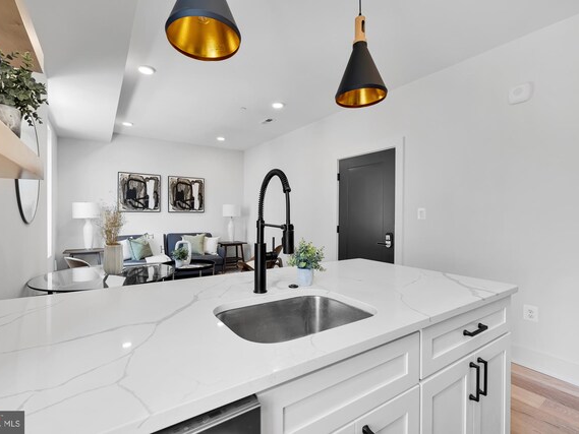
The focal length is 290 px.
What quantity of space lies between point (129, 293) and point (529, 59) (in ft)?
10.6

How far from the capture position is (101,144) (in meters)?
4.92

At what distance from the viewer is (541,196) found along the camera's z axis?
230 centimetres

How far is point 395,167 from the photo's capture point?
3.30m

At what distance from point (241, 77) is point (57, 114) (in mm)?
2406

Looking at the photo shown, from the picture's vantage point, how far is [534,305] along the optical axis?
2.34 metres

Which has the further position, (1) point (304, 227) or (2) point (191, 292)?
(1) point (304, 227)

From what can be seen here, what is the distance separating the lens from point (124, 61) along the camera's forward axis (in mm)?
2345

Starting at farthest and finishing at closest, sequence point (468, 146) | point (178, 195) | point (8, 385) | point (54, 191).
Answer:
point (178, 195) > point (54, 191) > point (468, 146) > point (8, 385)

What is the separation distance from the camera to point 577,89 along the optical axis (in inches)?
84.5

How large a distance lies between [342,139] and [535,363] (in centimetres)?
300

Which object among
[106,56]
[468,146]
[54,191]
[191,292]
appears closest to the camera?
[191,292]

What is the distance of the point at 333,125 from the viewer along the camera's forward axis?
4.12 meters

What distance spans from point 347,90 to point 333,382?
4.06ft

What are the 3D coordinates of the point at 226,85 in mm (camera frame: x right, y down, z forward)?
(-709, -1467, 3205)

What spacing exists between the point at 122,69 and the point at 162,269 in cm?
183

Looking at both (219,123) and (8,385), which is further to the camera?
(219,123)

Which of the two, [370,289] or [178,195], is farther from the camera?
[178,195]

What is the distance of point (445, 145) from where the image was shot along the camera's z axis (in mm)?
2871

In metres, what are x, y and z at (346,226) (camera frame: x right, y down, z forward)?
(0.76, 0.12, 3.90)

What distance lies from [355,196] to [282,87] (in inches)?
63.2

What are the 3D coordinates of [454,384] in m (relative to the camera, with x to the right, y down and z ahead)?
(0.60, 0.62, 1.08)

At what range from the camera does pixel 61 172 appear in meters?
4.60
